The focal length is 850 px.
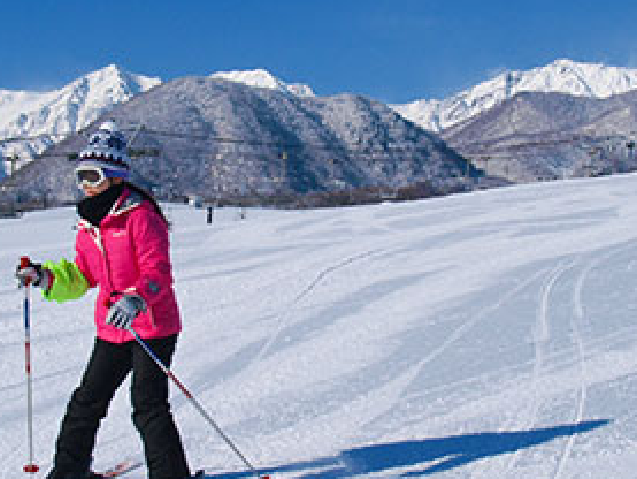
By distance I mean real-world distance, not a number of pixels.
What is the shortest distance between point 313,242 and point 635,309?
8.38 metres

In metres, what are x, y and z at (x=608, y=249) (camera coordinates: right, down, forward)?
(4.27, 0.16, 12.66)

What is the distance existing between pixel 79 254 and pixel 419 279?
7.26 metres

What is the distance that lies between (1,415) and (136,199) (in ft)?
7.75

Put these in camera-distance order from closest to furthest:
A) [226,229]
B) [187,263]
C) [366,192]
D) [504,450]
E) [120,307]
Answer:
1. [120,307]
2. [504,450]
3. [187,263]
4. [226,229]
5. [366,192]

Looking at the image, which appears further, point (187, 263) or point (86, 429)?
point (187, 263)

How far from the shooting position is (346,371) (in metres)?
6.09

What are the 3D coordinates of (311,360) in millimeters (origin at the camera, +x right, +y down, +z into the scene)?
(-57, 928, 6491)

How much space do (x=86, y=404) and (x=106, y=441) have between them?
909mm

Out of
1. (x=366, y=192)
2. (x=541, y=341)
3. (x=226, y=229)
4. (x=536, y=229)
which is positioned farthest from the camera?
(x=366, y=192)

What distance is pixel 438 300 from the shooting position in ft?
29.7

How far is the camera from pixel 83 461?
3.82 metres

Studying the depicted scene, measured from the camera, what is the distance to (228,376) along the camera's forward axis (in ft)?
20.0

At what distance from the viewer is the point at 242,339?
7.39 m

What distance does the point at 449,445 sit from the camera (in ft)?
14.4

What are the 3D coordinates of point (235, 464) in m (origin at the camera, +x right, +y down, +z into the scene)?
(-0.42, 1.13, 4.23)

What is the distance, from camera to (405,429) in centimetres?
472

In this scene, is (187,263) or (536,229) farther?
(536,229)

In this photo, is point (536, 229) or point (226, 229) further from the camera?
point (226, 229)

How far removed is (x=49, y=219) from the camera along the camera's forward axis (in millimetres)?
30530

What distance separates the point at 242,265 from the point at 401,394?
297 inches

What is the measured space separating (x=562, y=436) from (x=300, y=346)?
9.65ft

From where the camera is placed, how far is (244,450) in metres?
4.44
